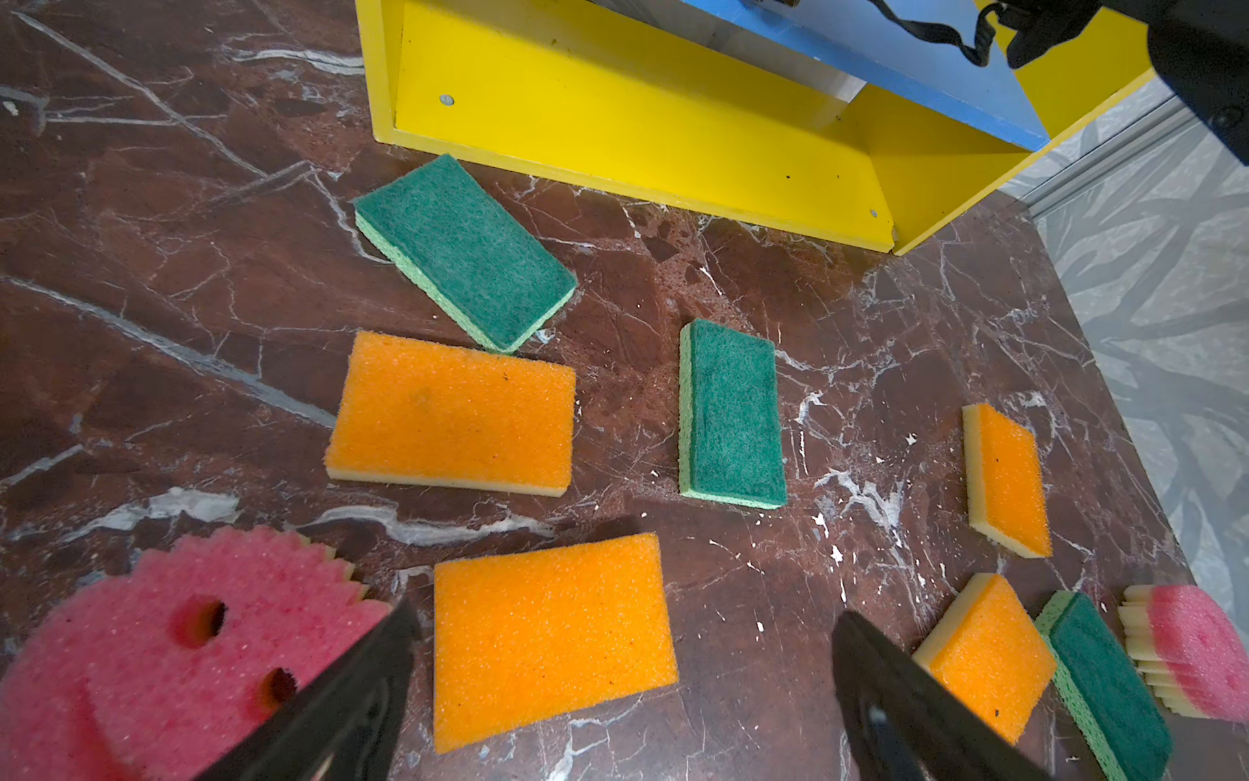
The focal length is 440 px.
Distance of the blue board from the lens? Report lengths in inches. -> Roughly 10.7 inches
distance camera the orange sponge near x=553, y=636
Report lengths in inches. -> Roughly 8.3 inches
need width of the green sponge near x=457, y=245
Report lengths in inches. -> Roughly 2.8 inches
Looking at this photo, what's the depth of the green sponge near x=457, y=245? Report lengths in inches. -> Roughly 10.5 inches
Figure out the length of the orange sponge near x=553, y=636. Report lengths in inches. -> Roughly 4.5 inches
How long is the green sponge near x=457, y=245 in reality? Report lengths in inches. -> Roughly 4.7 inches
